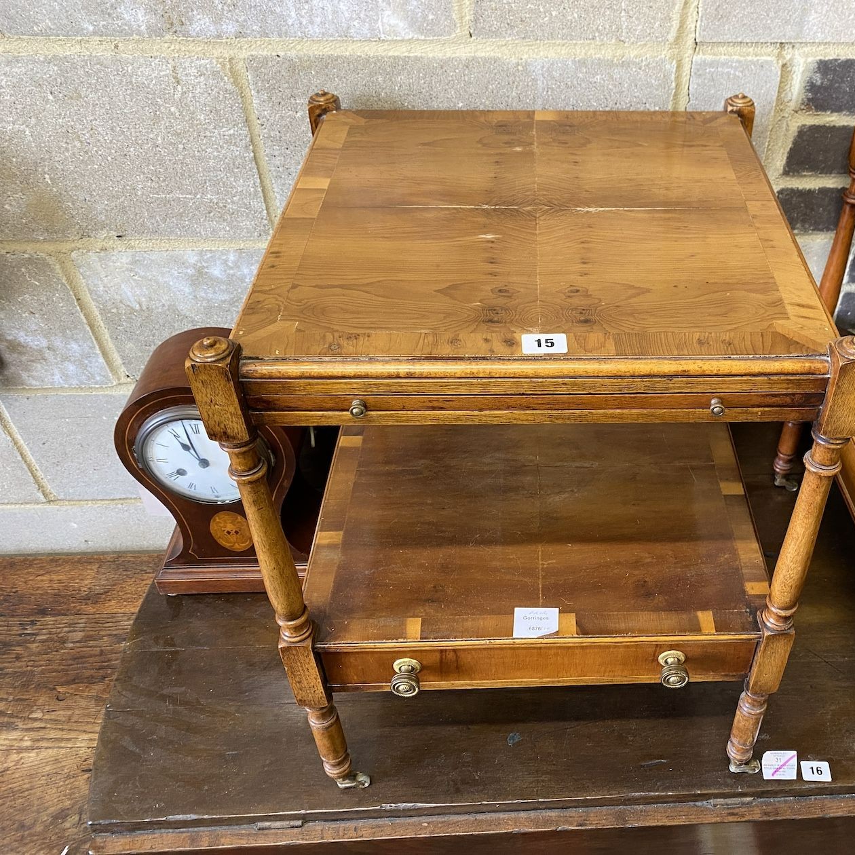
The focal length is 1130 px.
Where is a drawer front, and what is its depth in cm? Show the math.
Pixel: (539, 406)
Edge pixels: (252, 406), (822, 402)
Size in the image = sqrt((822 - 252)^2 + (406 - 402)^2) = 570 px
Actual size ≈ 38.2 cm
Distance from the camera = focal length * actual size / size in the image = 1130 * 38.2 / 570 = 75.7 cm
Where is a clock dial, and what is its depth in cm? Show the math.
Pixel: (184, 457)
Edge pixels: (147, 420), (236, 501)
Size in the image = sqrt((236 - 147)^2 + (501 - 420)^2) = 120 px
Actual size ≈ 10.7 cm
Distance from the camera = focal length * actual size / size in the image = 1130 * 10.7 / 120 = 100.8 cm
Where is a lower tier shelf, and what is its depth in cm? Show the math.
Pixel: (535, 551)
Edge pixels: (309, 564), (761, 551)
Size in the image = sqrt((761 - 309)^2 + (564 - 551)^2) = 452 px
Actual size ≈ 37.5 cm
Distance from the camera = focal length * actual size / size in the image = 1130 * 37.5 / 452 = 93.8 cm
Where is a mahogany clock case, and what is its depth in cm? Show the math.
Pixel: (222, 523)
Edge pixels: (154, 350), (261, 590)
Size in the image = sqrt((261 - 154)^2 + (590 - 350)^2) = 263 px
Actual size ≈ 25.2 cm
Distance from the camera = focal length * actual size / size in the image = 1130 * 25.2 / 263 = 108.3 cm
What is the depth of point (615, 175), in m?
0.925
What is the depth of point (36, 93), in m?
0.994
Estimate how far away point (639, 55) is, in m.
1.021
